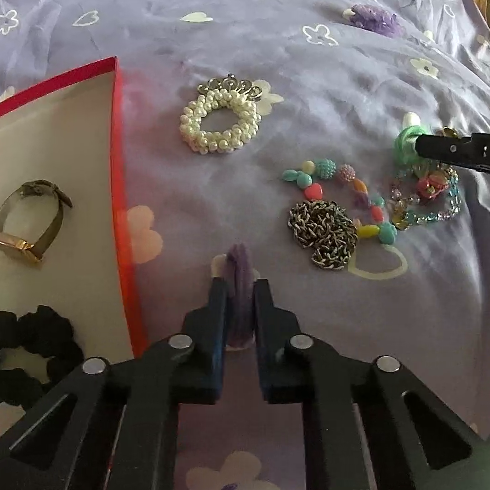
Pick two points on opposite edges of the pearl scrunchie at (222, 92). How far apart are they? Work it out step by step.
Real span ≈ 5.6 cm
Edges: (182, 113), (260, 115)
Span in the image = √((260 − 182)² + (115 − 113)²) = 78 px
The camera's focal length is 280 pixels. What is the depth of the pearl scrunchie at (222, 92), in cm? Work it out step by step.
Depth = focal length × real span / span in the image = 280 × 5.6 / 78 = 20.1 cm
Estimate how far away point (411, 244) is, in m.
0.154
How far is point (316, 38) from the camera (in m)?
0.264
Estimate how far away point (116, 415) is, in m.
0.059
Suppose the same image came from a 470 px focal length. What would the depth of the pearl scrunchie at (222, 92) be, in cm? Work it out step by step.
Depth = focal length × real span / span in the image = 470 × 5.6 / 78 = 33.7 cm
